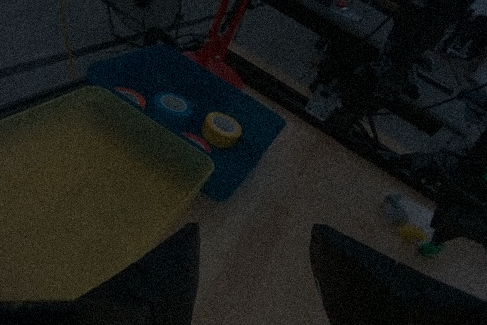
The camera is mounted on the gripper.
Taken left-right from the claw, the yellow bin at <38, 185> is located twenty-one centimetres left.
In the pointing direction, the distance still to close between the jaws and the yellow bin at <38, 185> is twenty-two centimetres.
